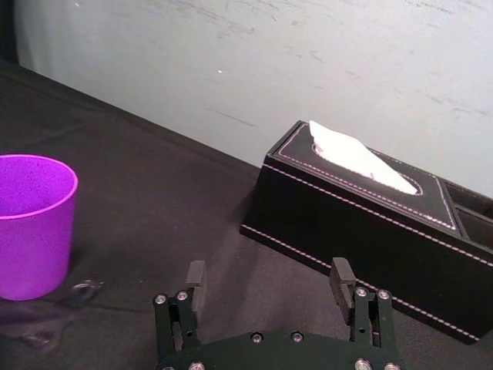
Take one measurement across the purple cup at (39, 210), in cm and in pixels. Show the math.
Real size: about 9.5 cm
Opposite edges: (39, 156), (39, 297)
Size in the image = 297 - 156 = 141 px
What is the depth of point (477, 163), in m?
0.570
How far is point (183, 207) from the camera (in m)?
0.326
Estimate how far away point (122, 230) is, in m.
0.276
